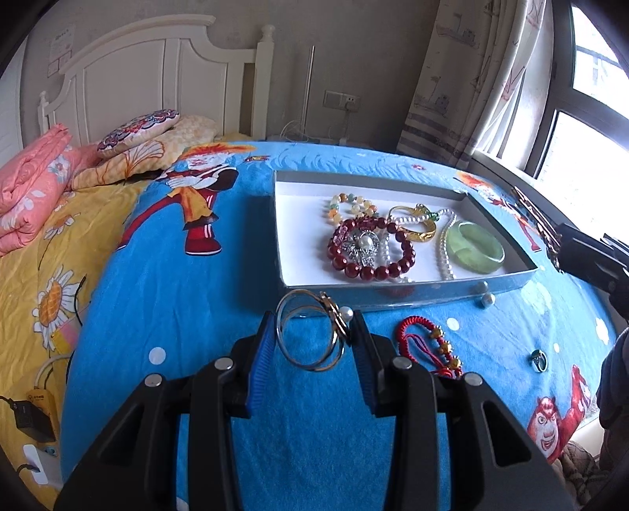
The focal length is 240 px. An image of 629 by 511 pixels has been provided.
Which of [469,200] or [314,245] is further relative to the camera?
[469,200]

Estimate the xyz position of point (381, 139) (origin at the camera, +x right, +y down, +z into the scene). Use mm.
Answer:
(357, -624, 1126)

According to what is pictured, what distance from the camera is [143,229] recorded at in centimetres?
20.3

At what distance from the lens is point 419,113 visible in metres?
0.794

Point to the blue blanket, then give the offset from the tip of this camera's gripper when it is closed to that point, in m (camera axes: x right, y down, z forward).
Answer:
(176, 298), offset (-0.099, -0.006, 0.023)

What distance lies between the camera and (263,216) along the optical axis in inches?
9.47

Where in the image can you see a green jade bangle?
(478,246)

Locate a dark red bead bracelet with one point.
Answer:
(371, 252)

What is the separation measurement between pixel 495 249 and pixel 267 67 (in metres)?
1.078

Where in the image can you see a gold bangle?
[416, 230]

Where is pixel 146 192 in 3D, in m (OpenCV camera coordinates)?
(-0.228, -0.091, 0.264)

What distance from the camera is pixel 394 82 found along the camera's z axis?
91.7 cm

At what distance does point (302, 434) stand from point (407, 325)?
4.01 inches

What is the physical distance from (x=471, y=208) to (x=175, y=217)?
1.279ft

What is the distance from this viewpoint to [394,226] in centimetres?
22.3

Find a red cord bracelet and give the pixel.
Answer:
[426,346]

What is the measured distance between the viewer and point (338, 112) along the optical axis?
39.88 inches

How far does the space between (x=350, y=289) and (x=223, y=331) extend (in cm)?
8.4

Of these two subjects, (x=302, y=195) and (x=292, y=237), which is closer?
(x=292, y=237)

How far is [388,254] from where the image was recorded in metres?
0.207

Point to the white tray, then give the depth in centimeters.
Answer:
(299, 220), 23.8 centimeters

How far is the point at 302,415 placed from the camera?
0.364ft
